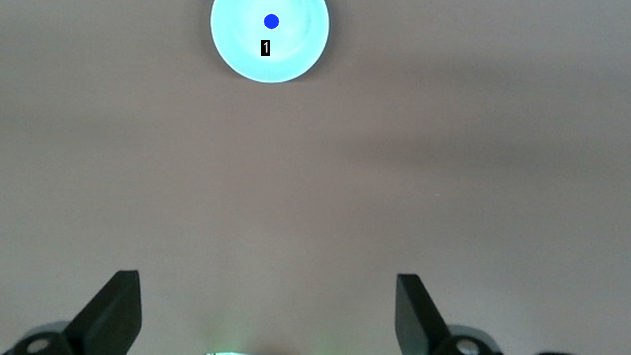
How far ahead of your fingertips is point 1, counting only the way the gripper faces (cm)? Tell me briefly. Roughly 33.0 cm ahead of the tips.
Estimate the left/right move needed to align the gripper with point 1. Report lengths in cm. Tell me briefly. Maybe 1.8 cm to the left.
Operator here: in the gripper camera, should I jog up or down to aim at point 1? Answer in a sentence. Go up to aim at point 1.
